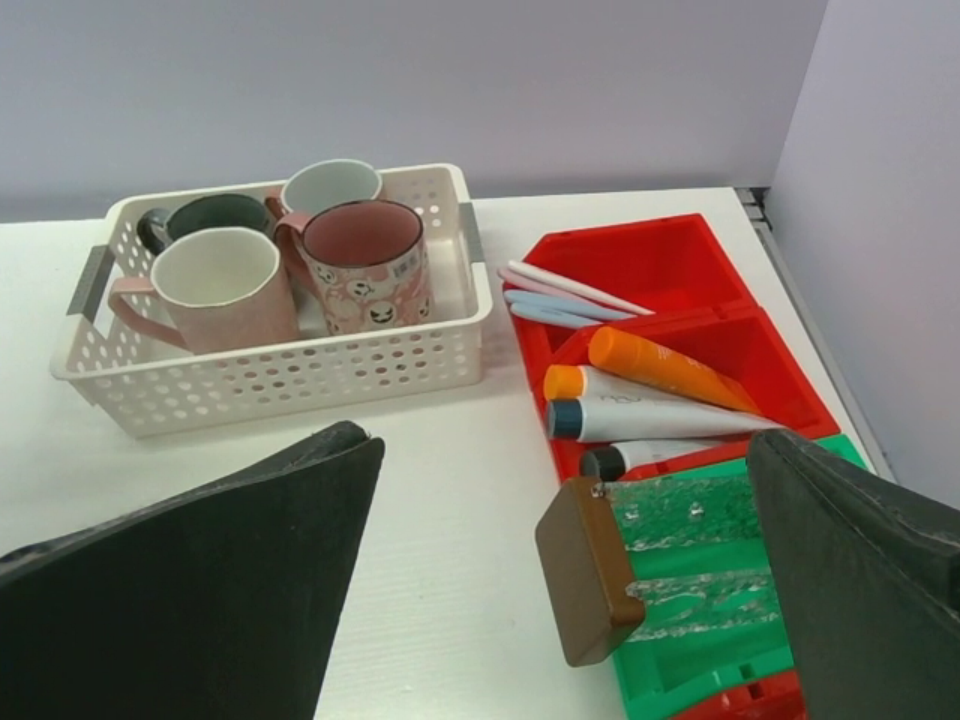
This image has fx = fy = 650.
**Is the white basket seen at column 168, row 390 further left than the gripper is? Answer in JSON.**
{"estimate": true}

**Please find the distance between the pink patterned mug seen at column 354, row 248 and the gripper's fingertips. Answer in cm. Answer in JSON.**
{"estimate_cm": 35.8}

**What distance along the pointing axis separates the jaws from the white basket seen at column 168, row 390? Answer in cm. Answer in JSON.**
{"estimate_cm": 18.5}

